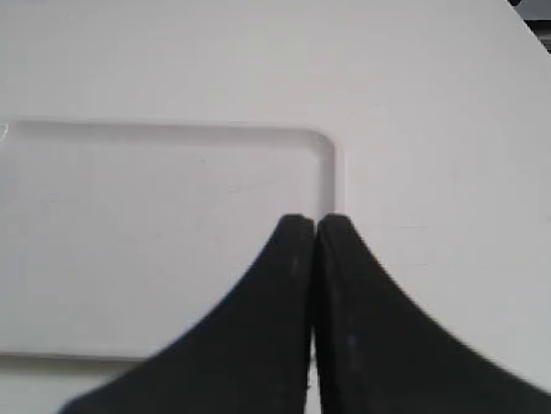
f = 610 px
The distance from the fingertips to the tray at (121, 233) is 27 cm.
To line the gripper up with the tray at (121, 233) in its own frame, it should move 11 cm left and 12 cm down.
